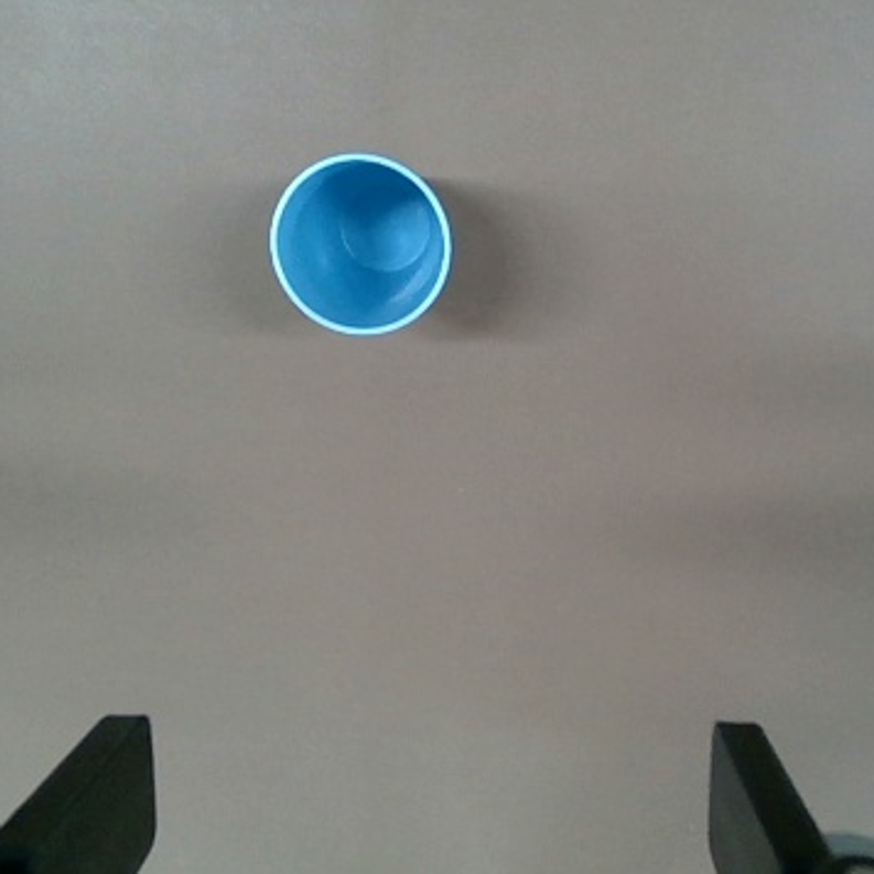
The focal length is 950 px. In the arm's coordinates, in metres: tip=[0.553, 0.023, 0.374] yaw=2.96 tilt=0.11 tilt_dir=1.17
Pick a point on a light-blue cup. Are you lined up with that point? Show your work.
Light-blue cup: pixel (359, 234)
Where the gripper would land: (494, 353)
Offset right in the picture ≈ -0.070 m
Offset up in the picture ≈ 0.066 m
Picture right, in the arm's axes = (cos(yaw), sin(yaw)) = (cos(2.96), sin(2.96)) = (-0.984, 0.181)
Picture up, in the arm's axes = (-sin(yaw), cos(yaw)) = (-0.181, -0.984)
Move = offset right × picture right + offset up × picture up = -0.070 × (-0.984, 0.181) + 0.066 × (-0.181, -0.984) = (0.057, -0.078) m
Target = tip + move = (0.553, 0.023) + (0.057, -0.078) = (0.610, -0.055) m
Distance to move = √(0.057² + (-0.078)²) = 0.097 m
Lined up (within 0.02 m)? 0.097 ≥ 0.02, so no
